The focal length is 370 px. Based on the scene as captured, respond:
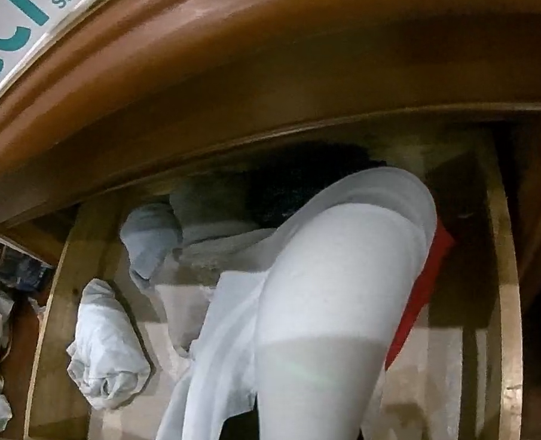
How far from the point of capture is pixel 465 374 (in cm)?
18.2

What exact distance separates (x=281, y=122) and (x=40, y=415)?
1.052 ft

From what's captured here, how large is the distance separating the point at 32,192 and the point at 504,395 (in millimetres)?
279

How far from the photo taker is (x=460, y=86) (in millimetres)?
103

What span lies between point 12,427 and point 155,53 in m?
1.143

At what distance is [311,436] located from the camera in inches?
2.69

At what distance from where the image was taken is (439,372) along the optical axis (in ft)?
0.626

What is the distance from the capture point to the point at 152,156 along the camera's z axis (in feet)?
0.519

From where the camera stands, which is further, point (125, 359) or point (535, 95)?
point (125, 359)

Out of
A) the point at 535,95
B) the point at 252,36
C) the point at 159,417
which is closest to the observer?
the point at 252,36

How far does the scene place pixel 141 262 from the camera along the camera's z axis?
29.4cm

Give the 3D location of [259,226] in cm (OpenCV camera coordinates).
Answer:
(-0.8, 0.5, 26.9)

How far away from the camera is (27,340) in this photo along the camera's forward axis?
0.870 m

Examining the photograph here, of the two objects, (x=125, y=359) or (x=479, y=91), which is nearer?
(x=479, y=91)

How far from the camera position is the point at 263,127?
0.441ft

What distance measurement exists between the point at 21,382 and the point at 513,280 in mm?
1131

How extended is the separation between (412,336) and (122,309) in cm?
24.9

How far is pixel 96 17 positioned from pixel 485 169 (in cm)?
18.7

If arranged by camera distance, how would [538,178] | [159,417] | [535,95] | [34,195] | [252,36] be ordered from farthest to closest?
[159,417]
[34,195]
[538,178]
[535,95]
[252,36]

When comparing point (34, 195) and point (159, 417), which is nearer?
point (34, 195)

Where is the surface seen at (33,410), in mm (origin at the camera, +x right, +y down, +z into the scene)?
(-219, 158, 247)

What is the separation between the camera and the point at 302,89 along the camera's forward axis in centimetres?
11.5

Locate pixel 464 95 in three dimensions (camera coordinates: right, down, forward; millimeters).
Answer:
(63, -44, 106)
